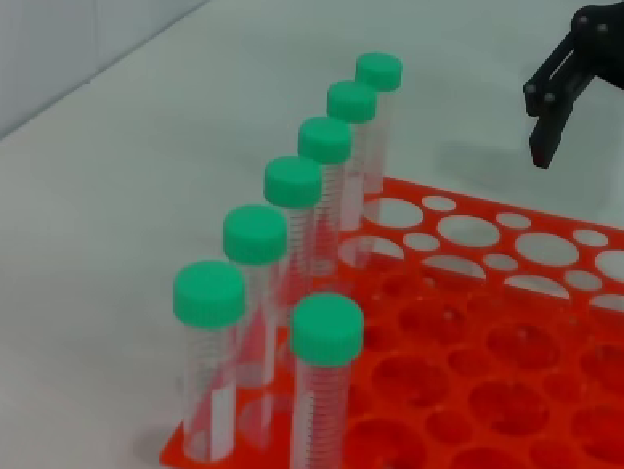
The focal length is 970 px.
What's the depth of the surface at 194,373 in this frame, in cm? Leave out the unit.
29.8
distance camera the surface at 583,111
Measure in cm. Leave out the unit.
66.7
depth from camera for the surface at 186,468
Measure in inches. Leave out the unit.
12.3
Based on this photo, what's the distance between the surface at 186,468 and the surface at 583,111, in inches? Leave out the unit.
17.7
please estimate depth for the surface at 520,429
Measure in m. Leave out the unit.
0.347
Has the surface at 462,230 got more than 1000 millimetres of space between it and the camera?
no
